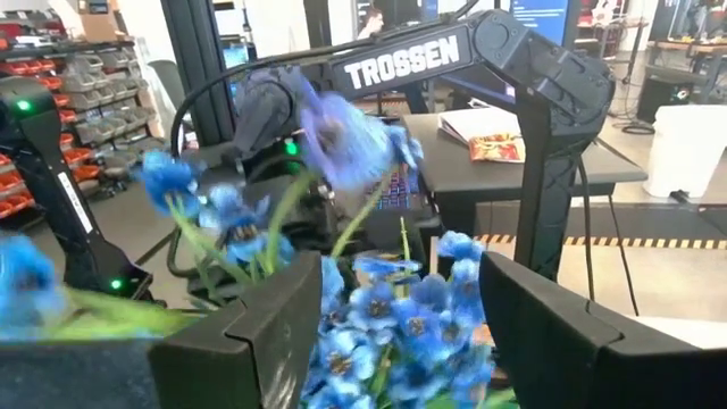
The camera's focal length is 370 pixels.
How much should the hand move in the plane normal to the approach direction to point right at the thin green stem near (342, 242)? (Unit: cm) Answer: 3.1 centimeters left, 6.9 centimeters down
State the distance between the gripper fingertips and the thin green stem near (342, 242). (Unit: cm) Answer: 17.6 centimeters
